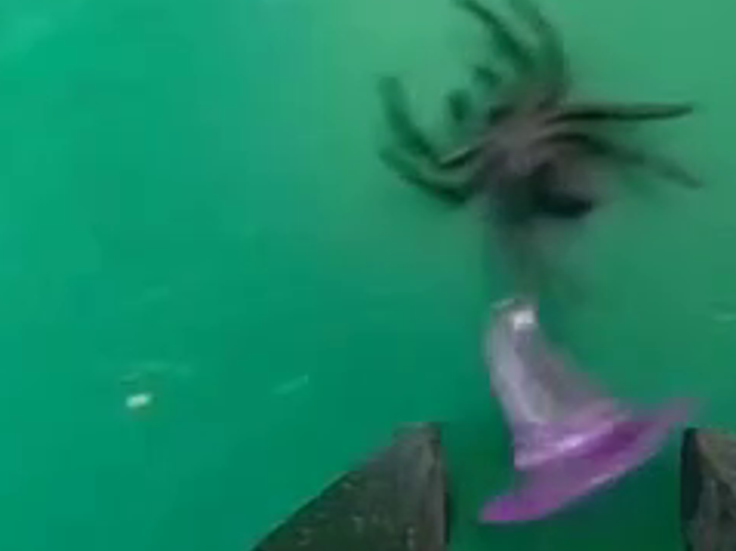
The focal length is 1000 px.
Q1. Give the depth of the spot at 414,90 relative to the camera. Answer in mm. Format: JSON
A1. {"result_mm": 112}

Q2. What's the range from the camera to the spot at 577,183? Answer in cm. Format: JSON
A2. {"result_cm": 11.0}

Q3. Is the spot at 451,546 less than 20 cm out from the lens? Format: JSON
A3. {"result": true}

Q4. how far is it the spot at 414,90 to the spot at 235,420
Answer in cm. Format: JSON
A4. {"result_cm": 4.1}

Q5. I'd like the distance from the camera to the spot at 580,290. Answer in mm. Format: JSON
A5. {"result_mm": 111}

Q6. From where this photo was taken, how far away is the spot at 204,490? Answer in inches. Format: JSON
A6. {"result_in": 4.3}

